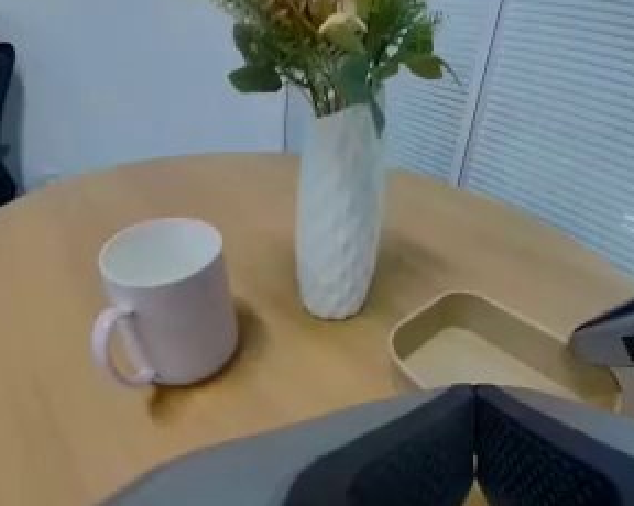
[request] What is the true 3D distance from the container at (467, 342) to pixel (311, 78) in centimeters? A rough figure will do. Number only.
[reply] 27
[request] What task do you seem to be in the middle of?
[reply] It's not clear, but I may be about to handle something on the table, and a second gripper seems to be at the tray.
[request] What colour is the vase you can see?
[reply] White
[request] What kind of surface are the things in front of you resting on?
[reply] A round wooden-looking table
